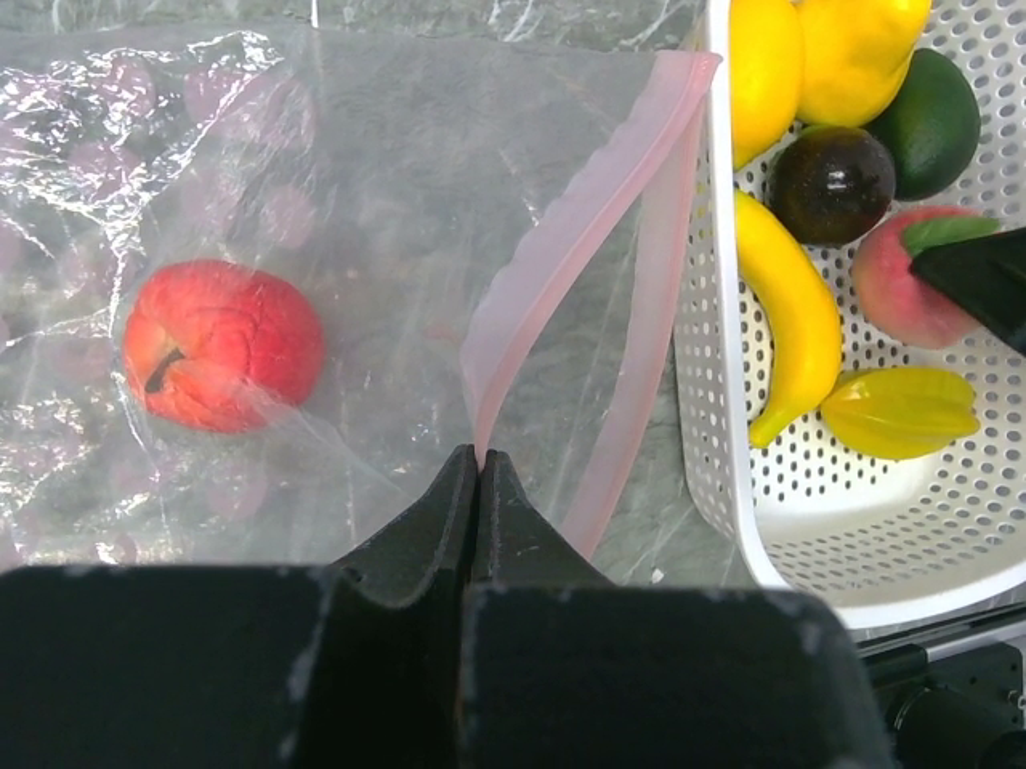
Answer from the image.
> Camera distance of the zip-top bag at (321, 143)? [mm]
About 307mm.
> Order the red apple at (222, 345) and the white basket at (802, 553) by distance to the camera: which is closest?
Pretty sure it's the red apple.
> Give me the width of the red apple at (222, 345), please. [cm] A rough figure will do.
That'd be about 8cm.
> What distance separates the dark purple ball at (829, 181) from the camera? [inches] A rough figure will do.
13in or so.
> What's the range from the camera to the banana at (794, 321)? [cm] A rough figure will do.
Maybe 35cm.
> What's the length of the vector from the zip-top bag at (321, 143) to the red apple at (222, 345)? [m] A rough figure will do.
Around 0.12m, point to point.
